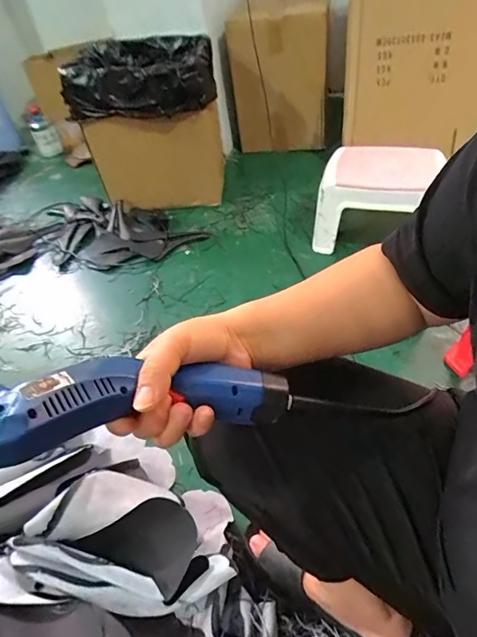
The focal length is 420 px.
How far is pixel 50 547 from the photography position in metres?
0.537

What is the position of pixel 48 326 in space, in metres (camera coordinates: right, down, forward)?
(-0.489, 0.021, 1.074)

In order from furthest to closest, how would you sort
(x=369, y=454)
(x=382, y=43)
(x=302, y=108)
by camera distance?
(x=302, y=108) > (x=382, y=43) > (x=369, y=454)

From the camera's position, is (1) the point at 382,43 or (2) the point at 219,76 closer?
(1) the point at 382,43

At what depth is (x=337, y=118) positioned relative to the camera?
1519mm

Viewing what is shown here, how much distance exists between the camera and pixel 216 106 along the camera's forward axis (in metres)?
1.410

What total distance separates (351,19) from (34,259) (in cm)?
116.7

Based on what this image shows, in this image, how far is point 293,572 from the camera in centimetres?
57.5

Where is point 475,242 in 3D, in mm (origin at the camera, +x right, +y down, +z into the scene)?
(154, -49, 271)

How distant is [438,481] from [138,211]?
1192 mm

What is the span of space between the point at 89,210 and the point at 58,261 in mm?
232

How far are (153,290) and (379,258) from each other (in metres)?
0.823

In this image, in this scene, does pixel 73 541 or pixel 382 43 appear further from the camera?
pixel 382 43

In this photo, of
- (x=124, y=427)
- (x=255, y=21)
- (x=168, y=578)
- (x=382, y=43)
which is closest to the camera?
(x=124, y=427)

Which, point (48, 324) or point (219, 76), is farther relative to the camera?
point (219, 76)

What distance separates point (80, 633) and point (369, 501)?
1.254 ft

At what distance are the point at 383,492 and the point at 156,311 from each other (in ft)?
2.587

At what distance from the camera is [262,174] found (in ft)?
4.688

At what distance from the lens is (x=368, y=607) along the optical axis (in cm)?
49.0

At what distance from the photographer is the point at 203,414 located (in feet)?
0.970

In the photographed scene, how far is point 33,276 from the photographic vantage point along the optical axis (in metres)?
1.214

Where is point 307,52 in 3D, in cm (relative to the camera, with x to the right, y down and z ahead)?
(24.6, -93.9, 147.6)

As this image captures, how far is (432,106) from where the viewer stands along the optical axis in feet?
3.954
